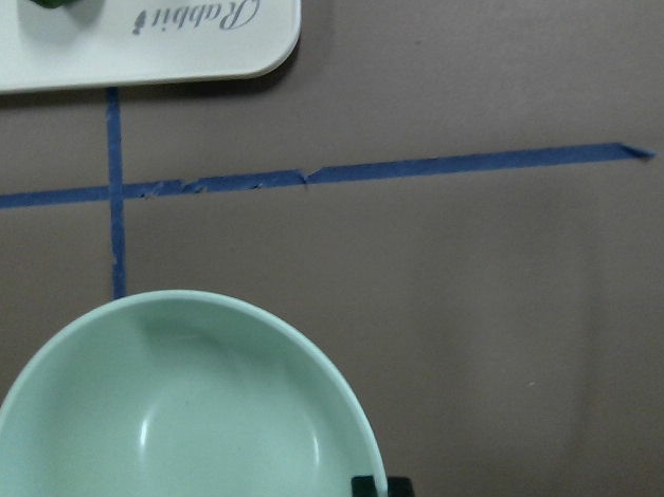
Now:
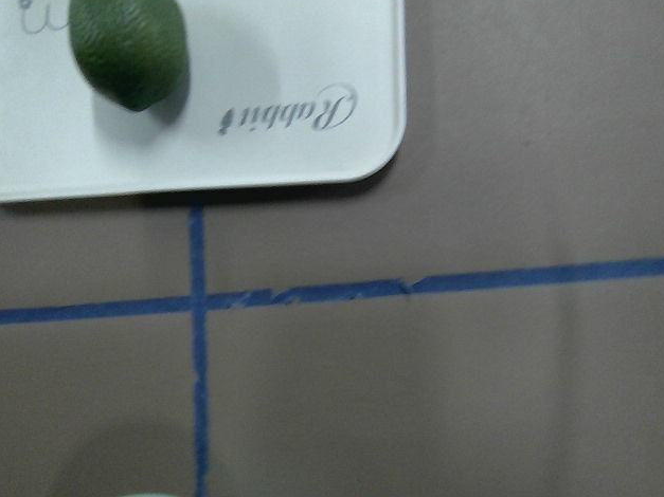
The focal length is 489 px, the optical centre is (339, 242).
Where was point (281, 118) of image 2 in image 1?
[190, 19]
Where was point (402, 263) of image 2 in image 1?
[300, 155]
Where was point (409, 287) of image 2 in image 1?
[307, 177]
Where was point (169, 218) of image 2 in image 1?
[89, 114]
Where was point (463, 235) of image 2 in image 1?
[355, 129]
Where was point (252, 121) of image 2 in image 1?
[163, 21]
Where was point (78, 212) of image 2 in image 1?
[6, 109]
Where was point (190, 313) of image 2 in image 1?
[108, 202]
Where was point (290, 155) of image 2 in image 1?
[198, 53]
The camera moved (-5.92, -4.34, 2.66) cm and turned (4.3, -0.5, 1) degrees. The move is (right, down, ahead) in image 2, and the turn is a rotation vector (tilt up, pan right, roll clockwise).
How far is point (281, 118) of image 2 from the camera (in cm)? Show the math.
In image 1: (190, 19)
Lens distortion: small
Corrected for the turn = (190, 19) rotated by (-4.3, 0.5, -1) degrees = (196, 65)
Shift in x = 196 - 281 = -85 px
Pixels from centre = 196 - 339 = -143 px
Depth = (focal length * move right - pixels from centre * move ahead) / shift = (489 * (-5.92) - (-143) * 2.66) / (-85) = (-2894.88 - (-380.38)) / (-85) = -2514.5 / (-85) = 29.6 cm
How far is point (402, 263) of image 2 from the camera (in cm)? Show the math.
In image 1: (300, 155)
Lens distortion: small
Corrected for the turn = (300, 155) rotated by (-4.3, 0.5, -1) degrees = (303, 193)
Shift in x = 303 - 402 = -99 px
Pixels from centre = 303 - 339 = -36 px
Depth = (focal length * move right - pixels from centre * move ahead) / shift = (489 * (-5.92) - (-36) * 2.66) / (-99) = (-2894.88 - (-95.76)) / (-99) = -2799.12 / (-99) = 28.3 cm
